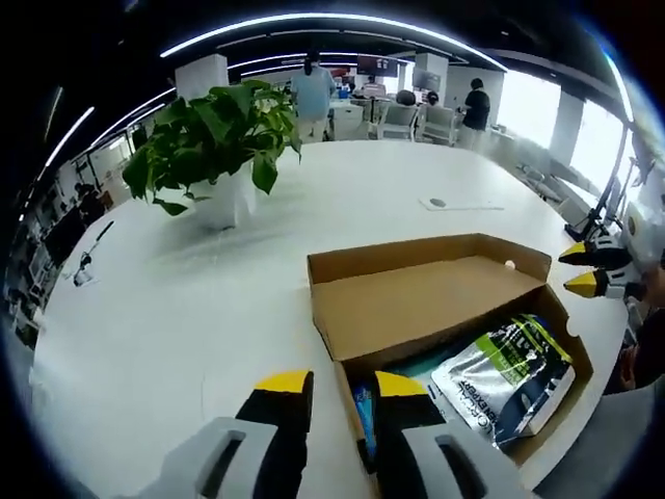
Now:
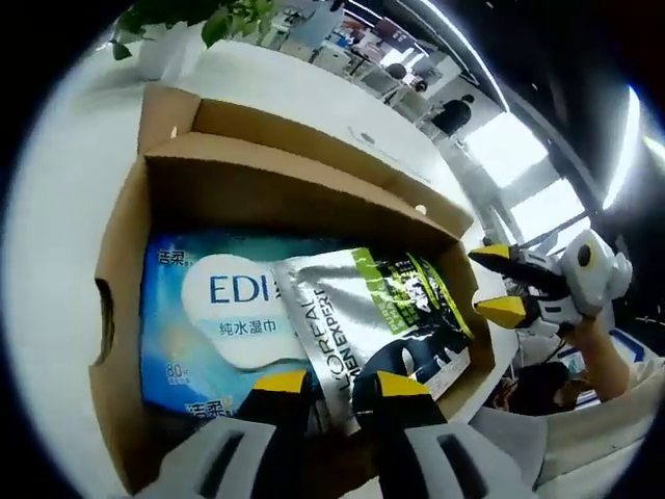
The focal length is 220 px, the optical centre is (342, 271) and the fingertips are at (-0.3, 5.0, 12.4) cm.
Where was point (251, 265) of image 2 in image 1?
[418, 381]
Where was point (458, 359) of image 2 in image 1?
[562, 381]
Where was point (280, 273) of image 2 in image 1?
[438, 379]
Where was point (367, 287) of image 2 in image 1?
[492, 363]
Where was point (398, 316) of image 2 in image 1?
[515, 373]
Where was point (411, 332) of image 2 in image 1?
[526, 379]
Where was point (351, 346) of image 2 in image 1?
[490, 406]
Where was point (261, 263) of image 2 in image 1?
[424, 377]
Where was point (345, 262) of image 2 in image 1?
[474, 353]
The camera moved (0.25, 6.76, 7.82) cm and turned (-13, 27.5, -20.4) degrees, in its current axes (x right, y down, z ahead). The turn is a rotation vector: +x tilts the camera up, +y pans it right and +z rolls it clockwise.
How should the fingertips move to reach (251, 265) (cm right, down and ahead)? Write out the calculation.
Match in image 1: (418, 381)
Lens distortion: too large to triangulate
Depth by eye ≈ 13.2 cm
Right of the camera ≈ -5.8 cm
Down from the camera ≈ -0.4 cm
Offset = (right, down, depth) - fingertips = (-5.8, -0.4, 13.2) - (-0.3, 5.0, 12.4) = (-5.5, -5.4, 0.8) cm
Is that point where the fingertips would close? no
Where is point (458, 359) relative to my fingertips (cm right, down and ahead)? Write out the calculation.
Match in image 1: (562, 381)
Lens distortion: too large to triangulate
Depth by eye ≈ 18.0 cm
Right of the camera ≈ 11.3 cm
Down from the camera ≈ 8.5 cm
Offset = (right, down, depth) - fingertips = (11.3, 8.5, 18.0) - (-0.3, 5.0, 12.4) = (11.6, 3.5, 5.6) cm
Is that point where the fingertips would close? no
